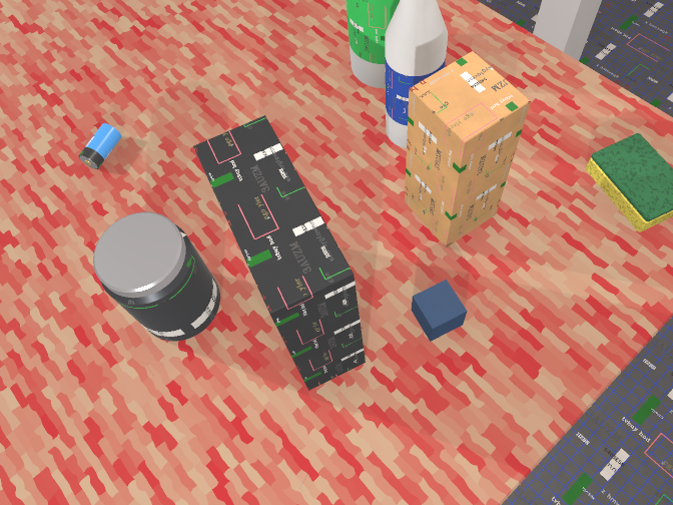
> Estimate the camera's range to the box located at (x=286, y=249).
39.4 centimeters.
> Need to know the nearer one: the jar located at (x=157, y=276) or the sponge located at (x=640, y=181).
The jar.
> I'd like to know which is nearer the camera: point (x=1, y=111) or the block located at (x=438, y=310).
The block located at (x=438, y=310).
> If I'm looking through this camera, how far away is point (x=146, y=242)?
49.8 centimeters.
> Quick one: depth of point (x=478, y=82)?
47.9 centimeters.
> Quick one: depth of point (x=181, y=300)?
51.8 centimeters.
